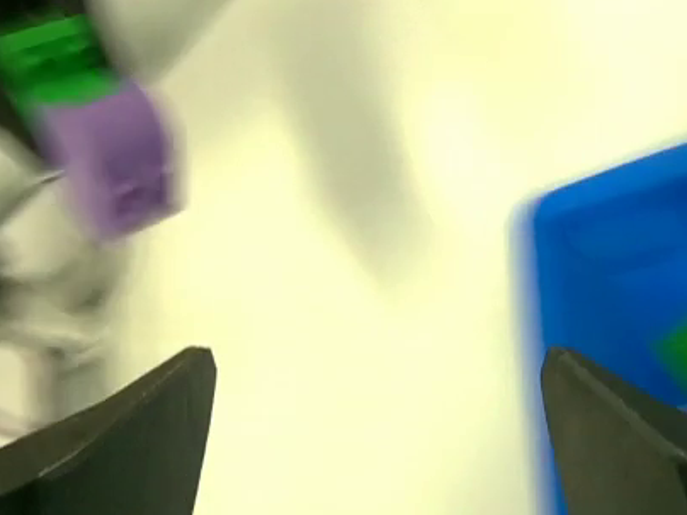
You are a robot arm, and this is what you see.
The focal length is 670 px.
### Which side of the blue bin at <647, 240> would you tap to send it away from the middle of the picture, left or right? Answer in JSON.
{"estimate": "left"}

### To get the blue bin at <647, 240> out of the picture by the shortest sideways route, do I slide it left or right? Answer in JSON.
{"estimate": "right"}

